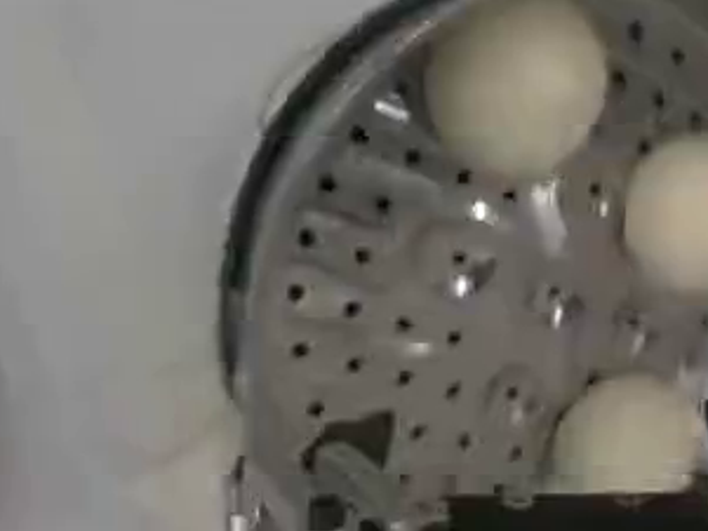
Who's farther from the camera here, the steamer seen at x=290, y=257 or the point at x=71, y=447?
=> Farther: the point at x=71, y=447
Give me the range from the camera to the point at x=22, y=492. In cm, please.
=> I'd say 47.2 cm.
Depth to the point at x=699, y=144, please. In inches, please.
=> It's about 13.0 in away.
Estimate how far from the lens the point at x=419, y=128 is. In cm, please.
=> 31.8 cm, roughly.
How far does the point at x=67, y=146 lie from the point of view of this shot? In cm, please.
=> Somewhere near 43.3 cm.
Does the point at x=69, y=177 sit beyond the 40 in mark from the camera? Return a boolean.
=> False
